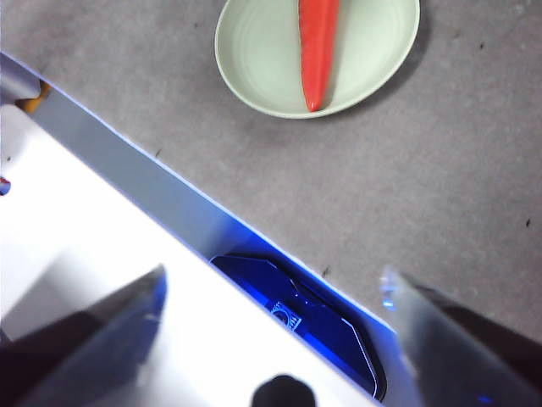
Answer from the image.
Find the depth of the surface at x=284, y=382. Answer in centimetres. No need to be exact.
Around 19 centimetres

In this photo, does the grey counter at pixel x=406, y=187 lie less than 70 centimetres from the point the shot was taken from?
Yep

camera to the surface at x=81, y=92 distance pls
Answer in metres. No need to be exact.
Around 0.45 metres

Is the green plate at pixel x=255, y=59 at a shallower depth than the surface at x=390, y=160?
Nope

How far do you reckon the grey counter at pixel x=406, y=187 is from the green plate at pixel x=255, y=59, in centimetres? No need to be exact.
Around 21 centimetres

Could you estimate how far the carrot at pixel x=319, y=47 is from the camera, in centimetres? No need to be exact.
Around 37 centimetres

